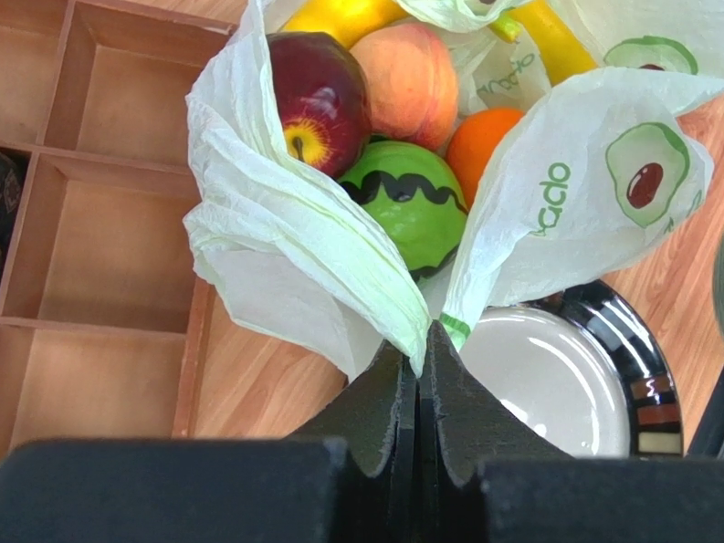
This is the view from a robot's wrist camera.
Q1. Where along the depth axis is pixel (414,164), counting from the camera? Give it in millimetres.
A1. 304 millimetres.

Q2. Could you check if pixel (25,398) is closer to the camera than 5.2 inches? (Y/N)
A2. N.

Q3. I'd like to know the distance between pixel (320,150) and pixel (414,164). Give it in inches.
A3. 2.2 inches.

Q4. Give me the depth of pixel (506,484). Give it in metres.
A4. 0.034 metres.

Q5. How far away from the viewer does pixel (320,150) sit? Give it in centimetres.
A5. 27.3 centimetres.

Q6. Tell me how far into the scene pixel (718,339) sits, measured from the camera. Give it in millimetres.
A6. 407 millimetres.

